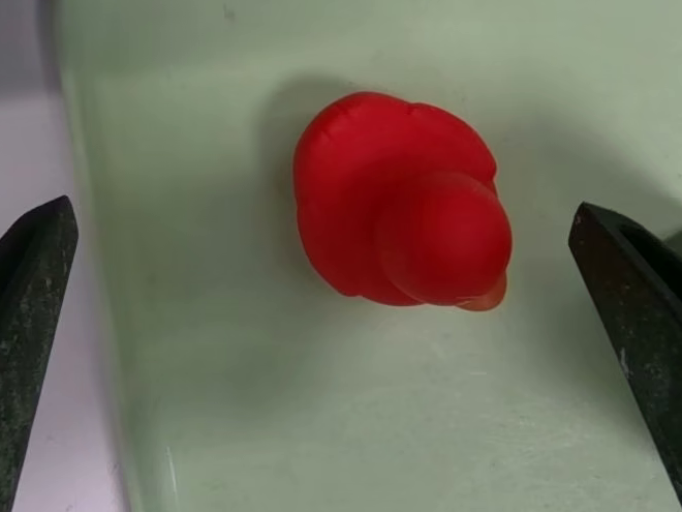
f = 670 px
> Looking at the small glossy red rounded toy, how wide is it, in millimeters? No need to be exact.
43 mm
